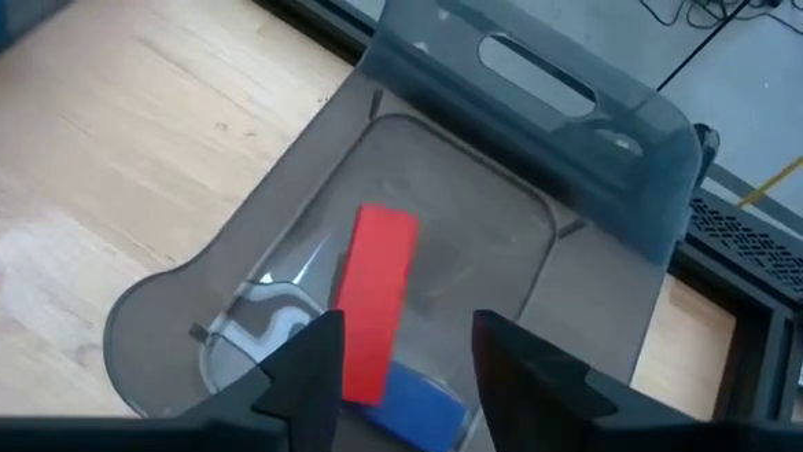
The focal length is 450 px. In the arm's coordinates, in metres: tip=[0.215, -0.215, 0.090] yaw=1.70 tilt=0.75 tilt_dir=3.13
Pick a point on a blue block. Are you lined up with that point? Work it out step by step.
Blue block: pixel (419, 404)
Spot straight below the gripper: (360, 372)
Gap right in the image ≈ 0.024 m
Gap up in the image ≈ -0.014 m
Image right, in the arm's axes = (cos(yaw), sin(yaw)) = (cos(1.70), sin(1.70)) = (-0.129, 0.992)
Image up, in the arm's axes = (-sin(yaw), cos(yaw)) = (-0.992, -0.129)
Move = gap right × image right + gap up × image up = 0.024 × (-0.129, 0.992) + (-0.014) × (-0.992, -0.129) = (0.011, 0.026) m
New position = tip + move = (0.215, -0.215) + (0.011, 0.026) = (0.226, -0.189) m
Length of the move = √(0.011² + 0.026²) = 0.028 m
Lined up (within 0.02 m)? 0.028 ≥ 0.02, so no
